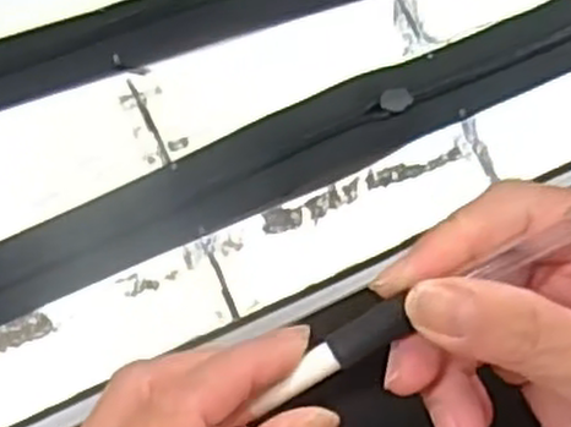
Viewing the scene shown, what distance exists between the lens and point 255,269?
34.9 centimetres

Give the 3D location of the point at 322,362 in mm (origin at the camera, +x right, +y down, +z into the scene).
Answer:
(11, 44, 268)

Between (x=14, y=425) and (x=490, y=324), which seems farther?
(x=14, y=425)

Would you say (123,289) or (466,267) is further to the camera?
(123,289)

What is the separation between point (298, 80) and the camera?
14.47 inches

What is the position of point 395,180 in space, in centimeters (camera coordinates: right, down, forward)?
(4.2, -1.3, 36.2)

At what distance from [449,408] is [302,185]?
11.5cm

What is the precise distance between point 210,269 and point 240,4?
11.1 centimetres

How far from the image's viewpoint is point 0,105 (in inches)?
14.16

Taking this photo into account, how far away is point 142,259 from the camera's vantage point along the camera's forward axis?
346 mm

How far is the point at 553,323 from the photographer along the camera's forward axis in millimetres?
253

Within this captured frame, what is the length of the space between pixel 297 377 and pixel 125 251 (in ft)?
0.355

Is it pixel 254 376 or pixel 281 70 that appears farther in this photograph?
pixel 281 70

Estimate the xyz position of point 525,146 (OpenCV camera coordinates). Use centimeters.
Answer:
(14.0, -3.9, 55.7)

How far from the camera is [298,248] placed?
1.155 ft

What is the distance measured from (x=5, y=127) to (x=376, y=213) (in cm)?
15.1

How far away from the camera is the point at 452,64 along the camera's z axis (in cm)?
37.5

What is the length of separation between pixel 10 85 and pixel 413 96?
0.527 ft

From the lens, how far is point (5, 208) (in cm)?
34.8

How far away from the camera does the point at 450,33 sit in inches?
14.97

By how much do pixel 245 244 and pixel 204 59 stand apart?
0.078m

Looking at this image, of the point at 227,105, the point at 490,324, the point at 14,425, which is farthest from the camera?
the point at 227,105

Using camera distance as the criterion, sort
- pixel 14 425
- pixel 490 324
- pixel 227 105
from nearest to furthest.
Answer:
pixel 490 324 → pixel 14 425 → pixel 227 105
